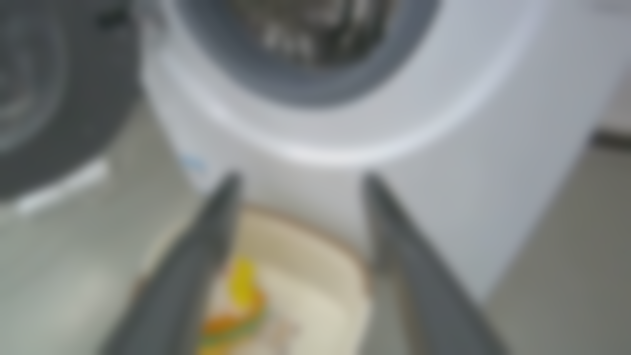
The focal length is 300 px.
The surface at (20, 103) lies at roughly thirty-five centimetres from the camera.
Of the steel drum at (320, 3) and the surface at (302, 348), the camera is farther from the steel drum at (320, 3).
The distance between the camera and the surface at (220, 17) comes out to forty-one centimetres.
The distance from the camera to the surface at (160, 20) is forty centimetres.
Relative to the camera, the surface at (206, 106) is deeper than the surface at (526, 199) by sixteen centimetres.
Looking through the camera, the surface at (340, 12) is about sixty-five centimetres away.
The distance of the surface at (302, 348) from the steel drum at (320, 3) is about sixty-eight centimetres.
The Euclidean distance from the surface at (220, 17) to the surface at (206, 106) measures thirteen centimetres.
